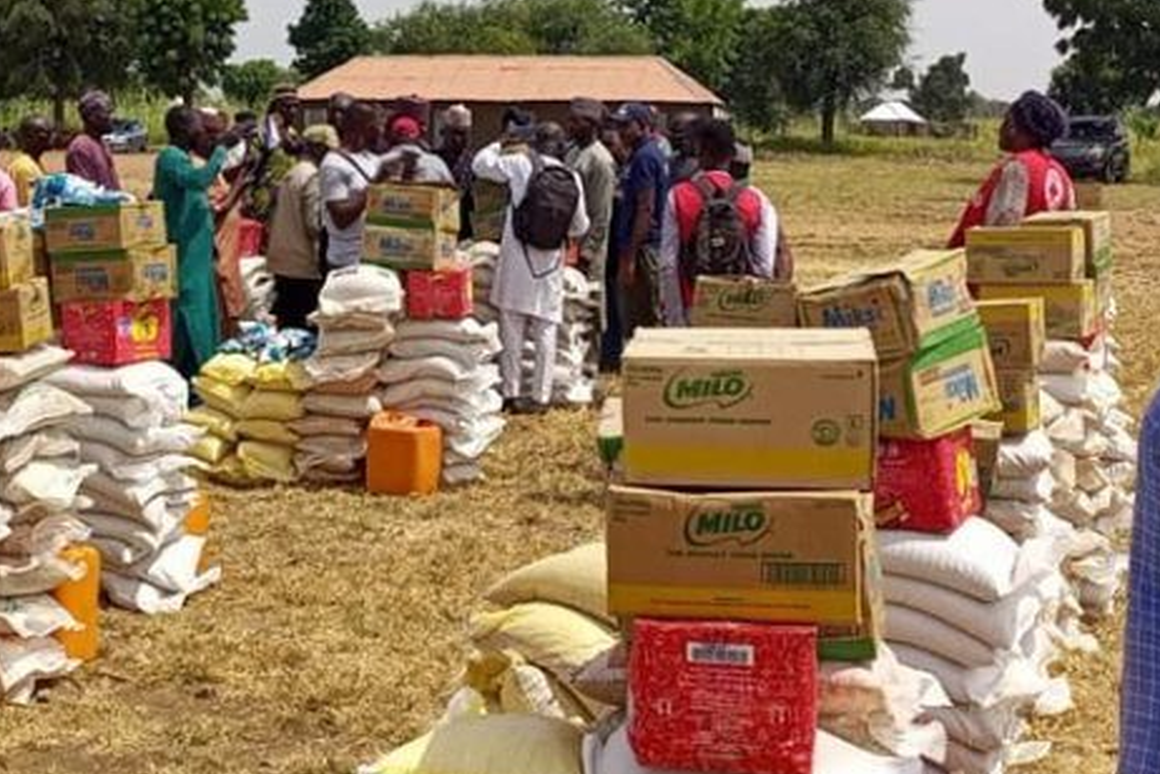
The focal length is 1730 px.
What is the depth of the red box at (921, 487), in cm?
400.0
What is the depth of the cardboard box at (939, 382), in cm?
393.4
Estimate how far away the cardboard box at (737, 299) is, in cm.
473.0
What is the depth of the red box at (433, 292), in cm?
864.8
